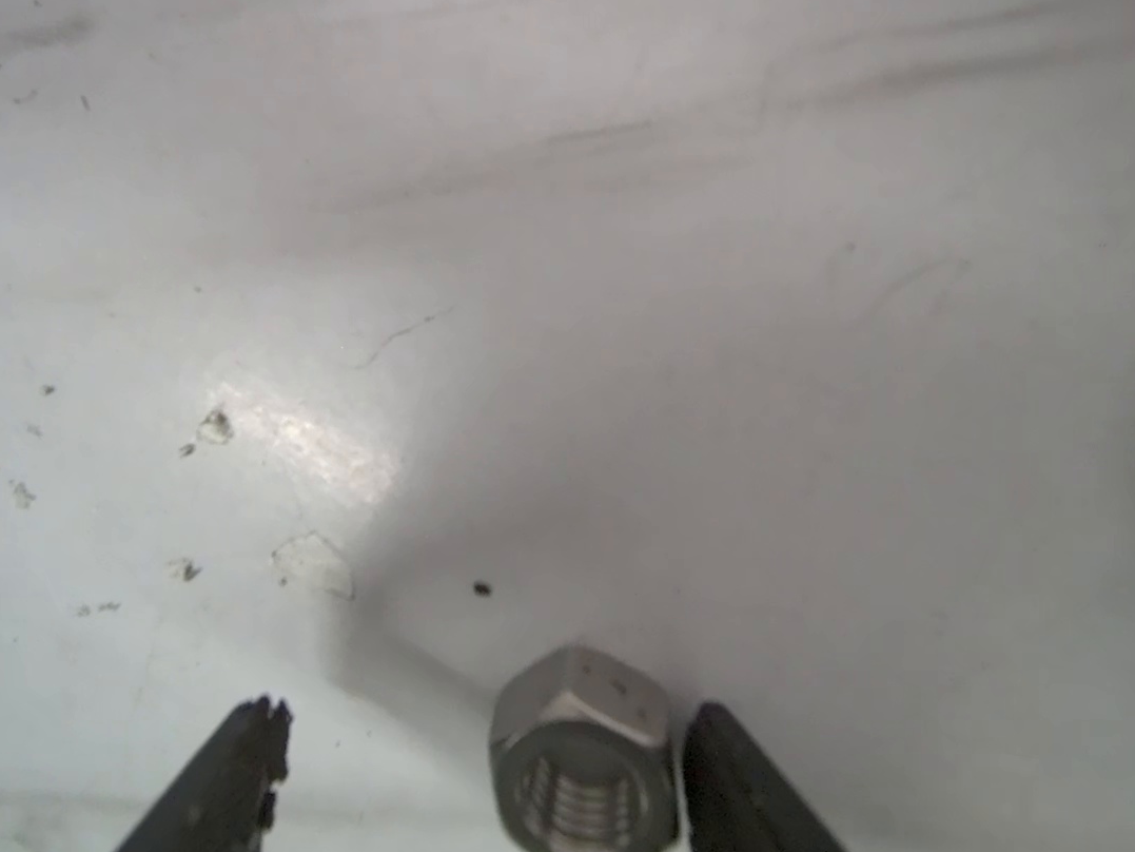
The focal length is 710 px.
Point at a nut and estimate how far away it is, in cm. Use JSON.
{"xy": [580, 719], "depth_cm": 9.0}
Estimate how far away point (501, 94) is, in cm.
8.6
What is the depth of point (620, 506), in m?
0.094
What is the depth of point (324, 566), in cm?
10.6
